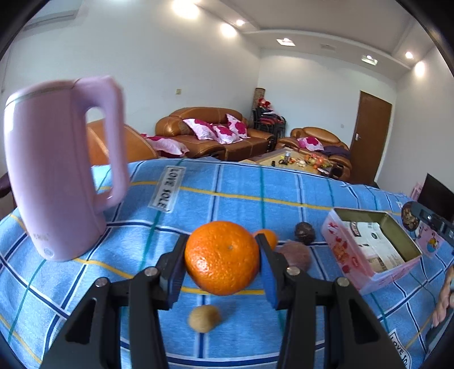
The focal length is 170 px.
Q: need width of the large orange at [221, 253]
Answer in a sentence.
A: A gripper closing on the large orange at [221, 253] needs an opening of about 1.6 in.
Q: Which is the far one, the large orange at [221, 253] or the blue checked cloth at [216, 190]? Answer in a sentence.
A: Between the blue checked cloth at [216, 190] and the large orange at [221, 253], the one that lies farther from the camera is the blue checked cloth.
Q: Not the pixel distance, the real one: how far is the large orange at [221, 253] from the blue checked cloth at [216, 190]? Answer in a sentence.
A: The blue checked cloth at [216, 190] lies at a distance from the large orange at [221, 253] of about 7.9 in.
